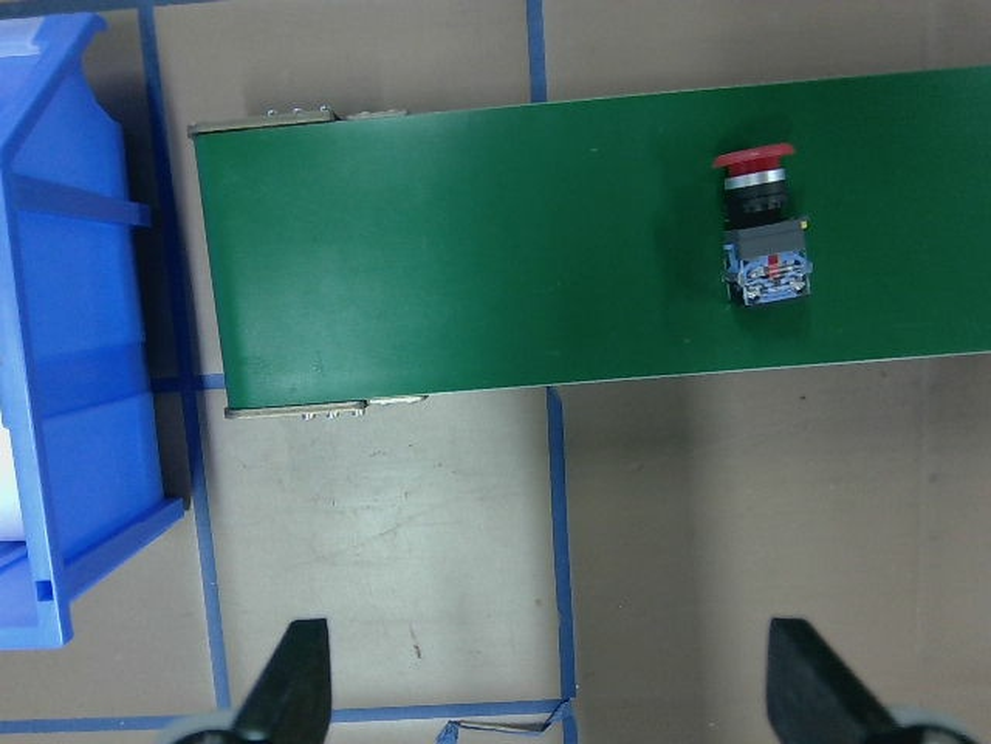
The blue bin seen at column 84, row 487 sits 38.5 cm from the camera.
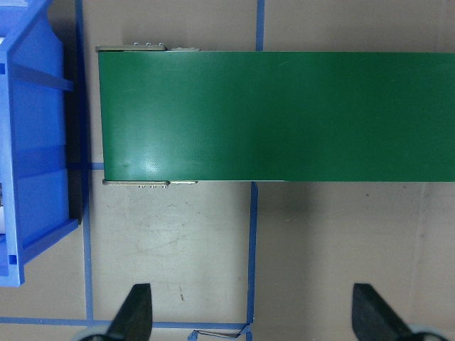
The blue bin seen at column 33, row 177 sits 37.4 cm from the camera.
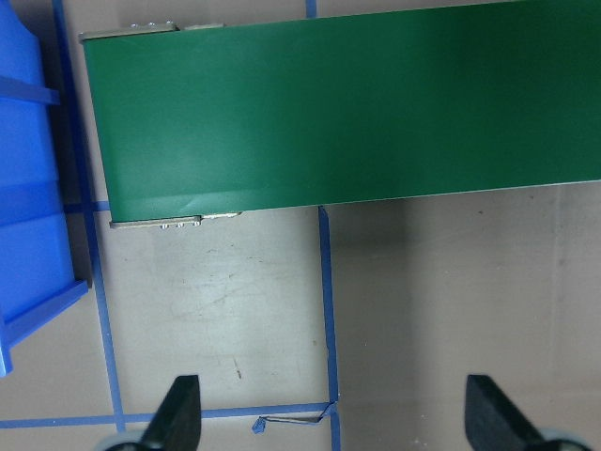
The blue bin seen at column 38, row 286 sits 38.7 cm from the camera.
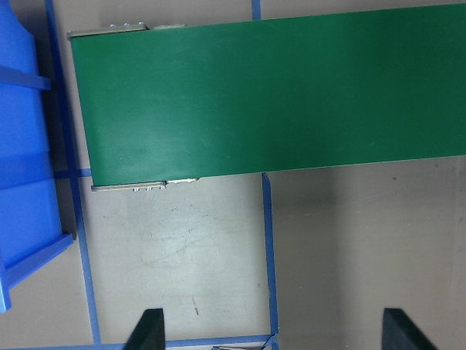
The blue bin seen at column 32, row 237 sits 38.7 cm from the camera.
